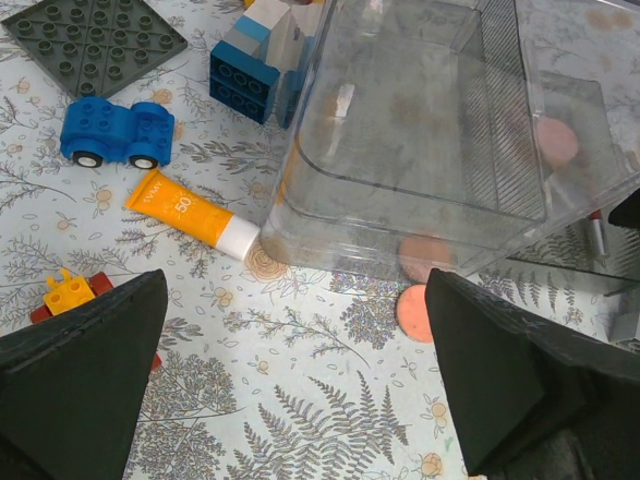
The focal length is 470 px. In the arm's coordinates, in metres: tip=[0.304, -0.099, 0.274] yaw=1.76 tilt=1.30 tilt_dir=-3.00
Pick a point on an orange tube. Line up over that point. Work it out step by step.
Orange tube: pixel (161, 199)
Spot straight below the gripper: (238, 374)
Error right in the picture ≈ -0.076 m
Error up in the picture ≈ 0.141 m
Picture right, in the arm's axes = (cos(yaw), sin(yaw)) = (cos(1.76), sin(1.76)) = (-0.188, 0.982)
Picture up, in the arm's axes = (-sin(yaw), cos(yaw)) = (-0.982, -0.188)
Move = error right · picture right + error up · picture up = -0.076 · (-0.188, 0.982) + 0.141 · (-0.982, -0.188) = (-0.124, -0.101) m
Target = tip + move = (0.304, -0.099) + (-0.124, -0.101) = (0.180, -0.200) m
Distance to move = √((-0.124)² + (-0.101)²) = 0.160 m
Lined up before the move (within 0.02 m)? 0.160 ≥ 0.02, so no
